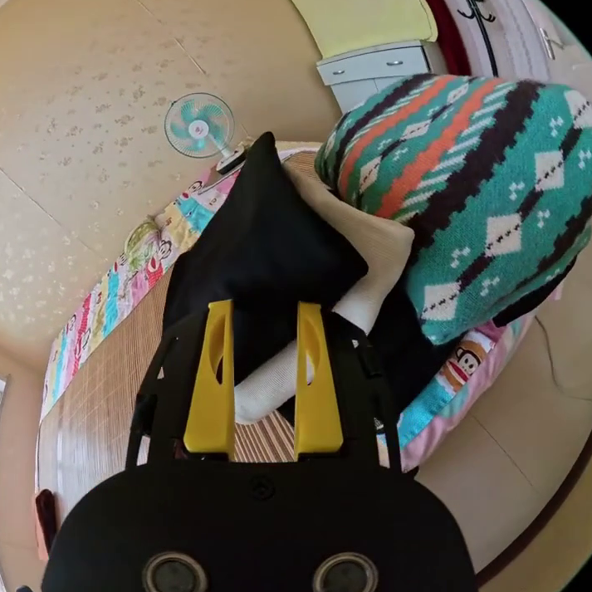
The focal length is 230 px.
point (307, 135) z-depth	1.72 m
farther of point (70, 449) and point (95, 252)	point (95, 252)
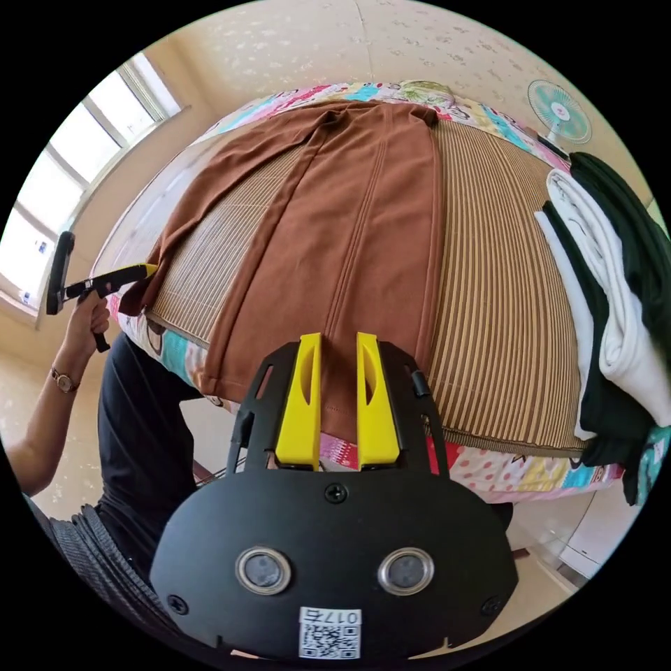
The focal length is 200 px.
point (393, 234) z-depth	0.21 m
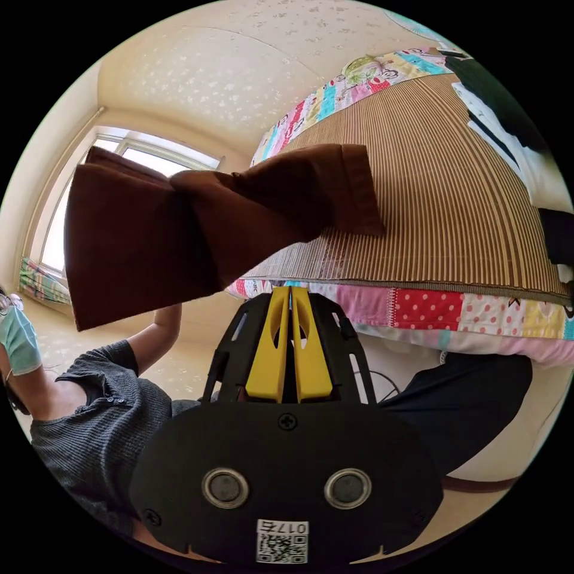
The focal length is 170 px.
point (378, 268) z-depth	0.28 m
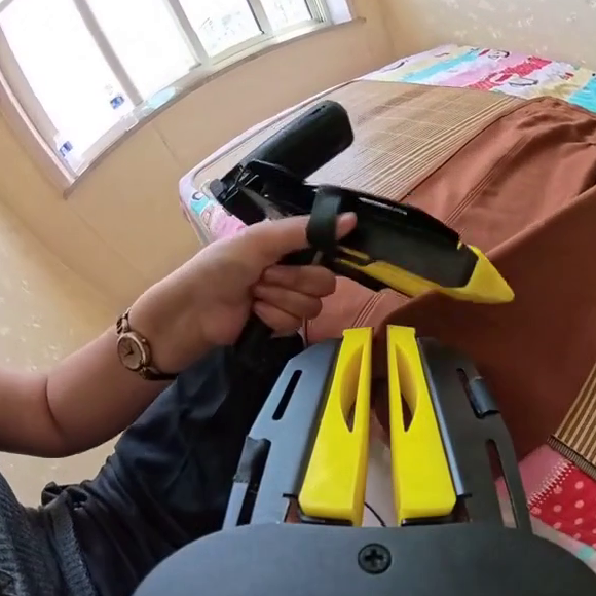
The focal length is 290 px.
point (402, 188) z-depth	0.53 m
